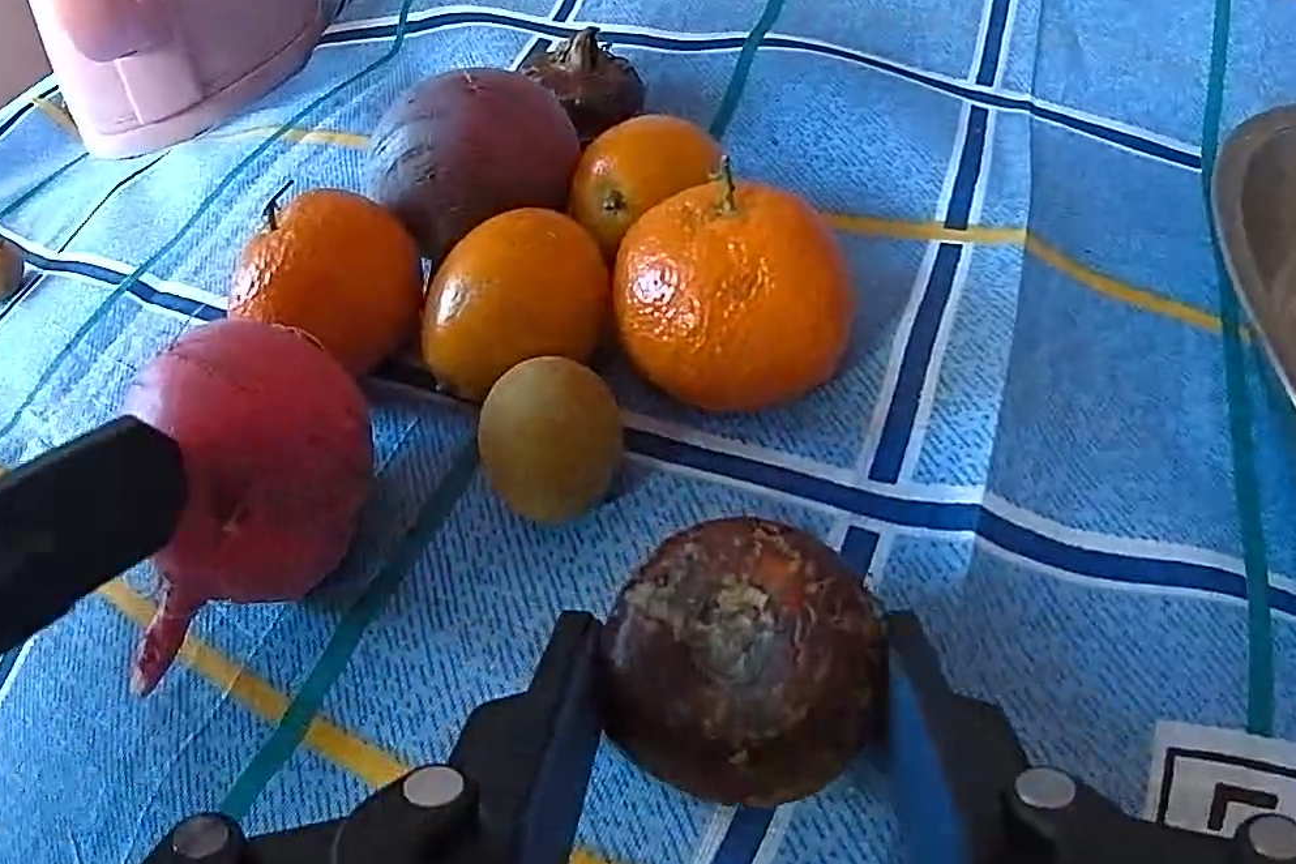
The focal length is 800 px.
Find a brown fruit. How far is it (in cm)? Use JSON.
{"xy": [747, 645], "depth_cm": 10.1}
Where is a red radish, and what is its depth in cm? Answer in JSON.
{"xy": [268, 420], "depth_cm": 11.2}
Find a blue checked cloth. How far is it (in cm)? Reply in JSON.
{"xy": [1000, 68], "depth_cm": 23.7}
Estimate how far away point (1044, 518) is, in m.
0.136
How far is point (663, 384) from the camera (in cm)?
15.0
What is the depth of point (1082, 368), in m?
0.162
